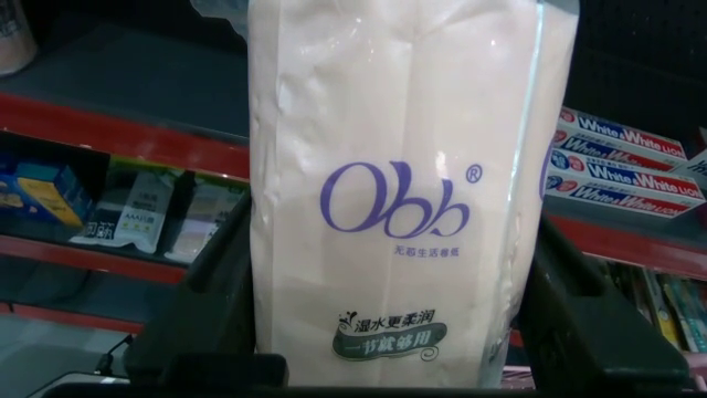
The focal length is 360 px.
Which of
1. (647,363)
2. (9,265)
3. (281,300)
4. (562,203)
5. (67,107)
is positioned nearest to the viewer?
(647,363)

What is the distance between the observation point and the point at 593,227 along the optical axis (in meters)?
0.43

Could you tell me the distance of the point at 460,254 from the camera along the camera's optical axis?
83 millimetres

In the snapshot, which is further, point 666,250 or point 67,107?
point 666,250

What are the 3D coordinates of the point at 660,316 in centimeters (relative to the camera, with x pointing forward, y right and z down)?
(82.0, 69.3, 26.4)

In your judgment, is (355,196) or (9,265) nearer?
(355,196)

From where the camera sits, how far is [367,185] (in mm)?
76

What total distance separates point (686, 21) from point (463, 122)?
672 mm

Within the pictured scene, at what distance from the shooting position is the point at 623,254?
17.73 inches

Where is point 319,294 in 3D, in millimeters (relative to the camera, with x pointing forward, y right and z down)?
(85, -8, 22)

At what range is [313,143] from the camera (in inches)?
2.95

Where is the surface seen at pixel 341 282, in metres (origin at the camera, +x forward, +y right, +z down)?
(0.083, -0.003, 0.019)

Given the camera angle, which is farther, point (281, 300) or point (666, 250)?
point (666, 250)

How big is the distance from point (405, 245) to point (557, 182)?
402 millimetres

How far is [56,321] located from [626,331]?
124.8cm

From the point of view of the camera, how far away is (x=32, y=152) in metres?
0.61

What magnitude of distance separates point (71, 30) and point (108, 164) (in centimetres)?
41.1

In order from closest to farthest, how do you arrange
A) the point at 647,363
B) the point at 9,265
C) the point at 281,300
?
the point at 647,363 → the point at 281,300 → the point at 9,265

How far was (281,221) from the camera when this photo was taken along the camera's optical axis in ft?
0.27

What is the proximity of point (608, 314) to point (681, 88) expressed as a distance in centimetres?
71.0

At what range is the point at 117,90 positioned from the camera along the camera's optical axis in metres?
0.37

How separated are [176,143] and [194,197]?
1.434 feet

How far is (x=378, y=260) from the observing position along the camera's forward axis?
0.08 meters
